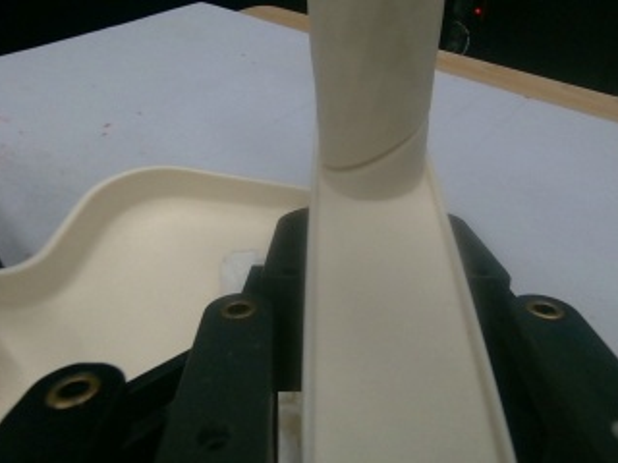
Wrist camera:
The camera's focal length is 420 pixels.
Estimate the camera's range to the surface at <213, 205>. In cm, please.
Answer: 20.2
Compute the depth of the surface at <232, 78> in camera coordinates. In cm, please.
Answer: 34.2
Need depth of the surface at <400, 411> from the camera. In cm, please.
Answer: 6.1
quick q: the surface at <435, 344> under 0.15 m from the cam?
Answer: Yep.
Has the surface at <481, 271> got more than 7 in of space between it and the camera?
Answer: Nope.
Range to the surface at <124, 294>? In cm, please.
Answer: 17.1
